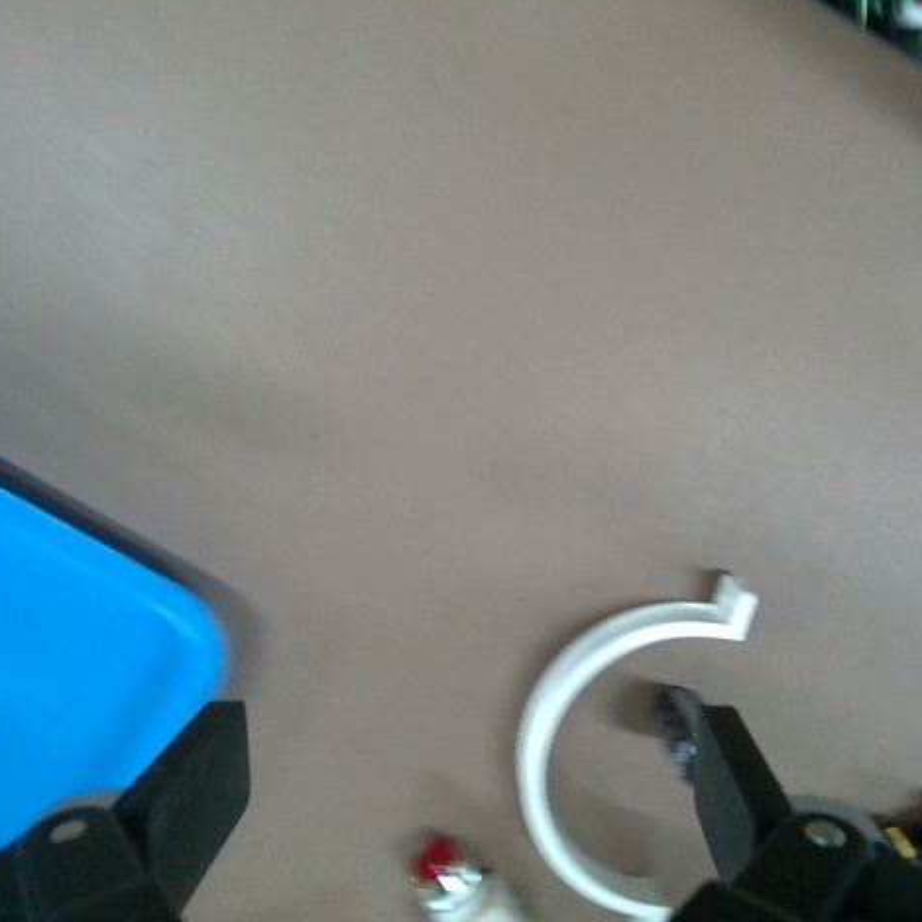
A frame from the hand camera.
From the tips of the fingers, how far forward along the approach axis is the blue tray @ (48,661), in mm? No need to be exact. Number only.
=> 192
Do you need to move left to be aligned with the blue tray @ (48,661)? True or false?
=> True
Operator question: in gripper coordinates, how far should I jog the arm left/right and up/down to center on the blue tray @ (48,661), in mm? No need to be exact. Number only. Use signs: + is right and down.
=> -215, 51
